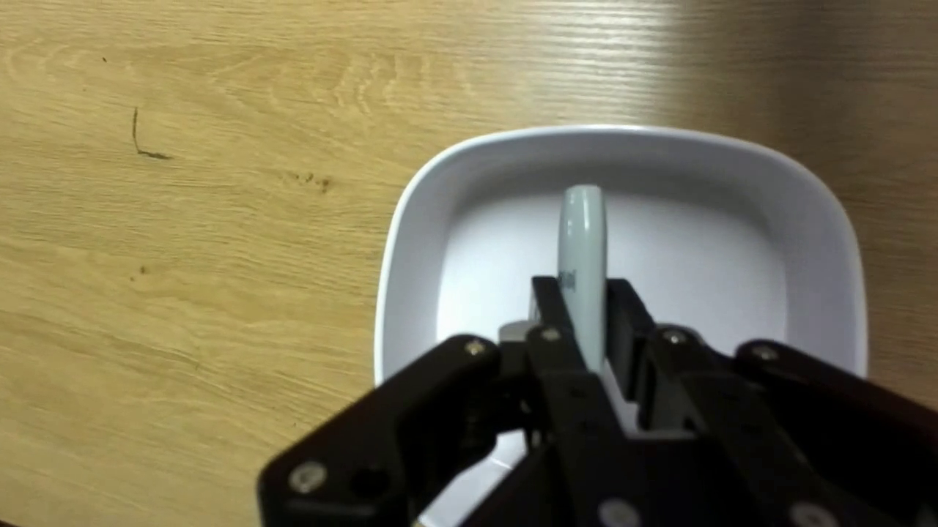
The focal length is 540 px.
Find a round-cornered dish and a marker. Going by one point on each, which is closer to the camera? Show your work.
Round-cornered dish: at (696, 256), depth ≈ 24.5 cm
Marker: at (582, 227), depth ≈ 16.7 cm
Depths: 16.7 < 24.5
Answer: marker
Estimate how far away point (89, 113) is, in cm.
33.5
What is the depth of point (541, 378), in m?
0.103
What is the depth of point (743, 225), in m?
0.239
